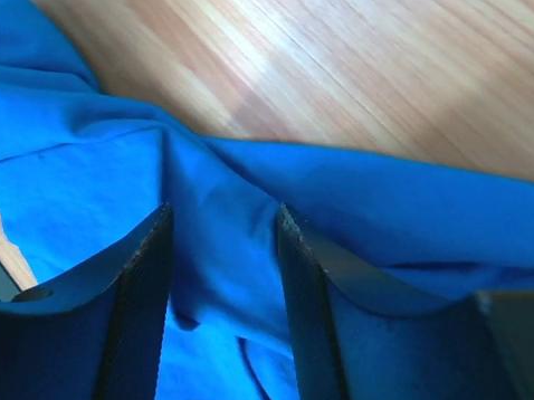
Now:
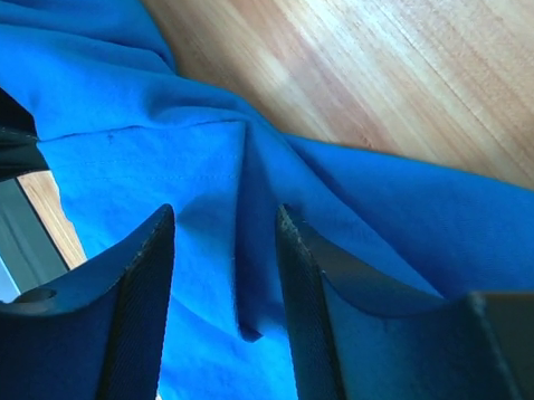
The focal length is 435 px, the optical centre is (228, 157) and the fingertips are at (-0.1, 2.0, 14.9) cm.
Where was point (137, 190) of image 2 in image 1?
[72, 204]
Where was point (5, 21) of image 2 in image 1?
out of view
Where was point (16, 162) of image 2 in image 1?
out of view
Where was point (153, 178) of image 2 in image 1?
[84, 190]
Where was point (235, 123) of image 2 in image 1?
[152, 131]
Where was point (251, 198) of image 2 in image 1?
[175, 197]
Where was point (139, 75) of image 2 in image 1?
[61, 96]
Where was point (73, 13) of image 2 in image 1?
out of view
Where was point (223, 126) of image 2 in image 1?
[143, 135]
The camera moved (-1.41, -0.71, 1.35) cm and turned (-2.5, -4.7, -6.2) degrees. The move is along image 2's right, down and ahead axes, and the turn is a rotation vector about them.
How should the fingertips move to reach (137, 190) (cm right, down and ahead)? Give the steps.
Same point in image 1: (72, 204)
Lens distortion: small
With the camera's turn undone = (72, 204) rotated by (2.5, 4.7, 6.2) degrees = (109, 169)
Disparity in x = 109 − 137 = -28 px
Pixels from centre = 109 − 228 = -119 px
Depth = (focal length × move right − pixels from centre × move ahead) / disparity = (435 × (-1.41) − (-119) × 1.35) / (-28) = (-613.35 − (-160.65)) / (-28) = -452.7 / (-28) = 16.2 cm
Right of the camera = (x − centre x) × depth / focal length = (137 − 228) × 16.2 / 435 = -3.4 cm
Down from the camera = (y − centre y) × depth / focal length = (190 − 157) × 16.2 / 435 = 1.2 cm
Offset = (right, down, depth) − fingertips = (-3.4, 1.2, 16.2) − (-0.1, 2.0, 14.9) = (-3.3, -0.8, 1.3) cm
Between the fingers? maybe
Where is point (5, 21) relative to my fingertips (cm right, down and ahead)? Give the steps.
Same point in image 1: out of view, so can't triangulate
Depth ≈ 15.8 cm
Right of the camera = (x − centre x) × depth / focal length = (5 − 228) × 15.8 / 435 = -8.1 cm
Down from the camera = (y − centre y) × depth / focal length = (21 − 157) × 15.8 / 435 = -4.9 cm
Offset = (right, down, depth) − fingertips = (-8.1, -4.9, 15.8) − (-0.1, 2.0, 14.9) = (-8.0, -6.9, 0.9) cm
Between the fingers? no
